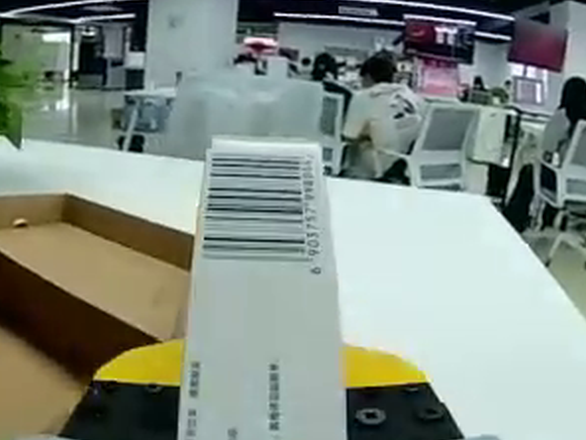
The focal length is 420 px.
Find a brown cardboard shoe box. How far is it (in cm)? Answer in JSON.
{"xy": [82, 282], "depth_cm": 34.4}
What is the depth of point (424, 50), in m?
3.196
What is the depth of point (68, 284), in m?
0.332
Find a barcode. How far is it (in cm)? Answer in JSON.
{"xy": [254, 203], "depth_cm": 8.9}
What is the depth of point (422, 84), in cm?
325.9
